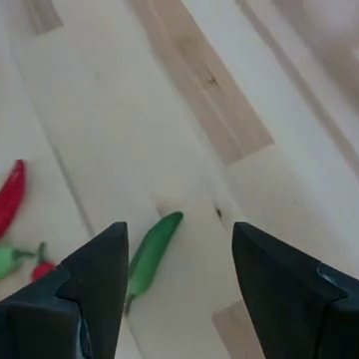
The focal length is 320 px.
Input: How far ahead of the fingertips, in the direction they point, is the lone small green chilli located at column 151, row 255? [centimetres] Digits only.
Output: 6.0
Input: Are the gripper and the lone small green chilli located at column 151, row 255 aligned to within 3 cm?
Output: Nope
